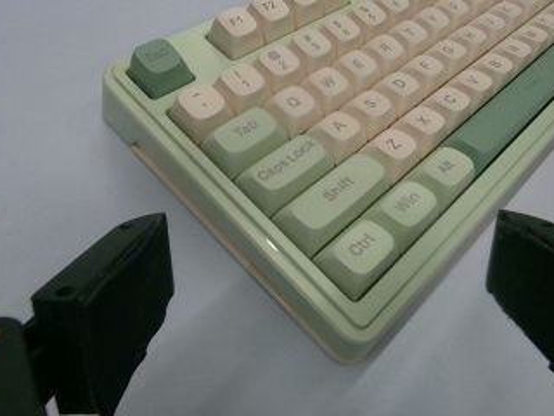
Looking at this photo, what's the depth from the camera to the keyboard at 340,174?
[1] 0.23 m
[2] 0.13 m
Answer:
[2]
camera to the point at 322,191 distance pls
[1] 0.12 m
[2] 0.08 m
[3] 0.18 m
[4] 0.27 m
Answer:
[1]
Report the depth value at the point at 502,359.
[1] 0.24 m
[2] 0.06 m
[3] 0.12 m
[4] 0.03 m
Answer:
[3]
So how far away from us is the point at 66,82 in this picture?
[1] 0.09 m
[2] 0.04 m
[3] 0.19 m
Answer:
[3]
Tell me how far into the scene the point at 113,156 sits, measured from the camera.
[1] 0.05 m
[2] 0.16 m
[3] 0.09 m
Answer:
[2]
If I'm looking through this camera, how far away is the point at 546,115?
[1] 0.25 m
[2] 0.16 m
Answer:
[2]
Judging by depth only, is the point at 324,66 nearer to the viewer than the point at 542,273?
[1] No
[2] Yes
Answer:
[1]
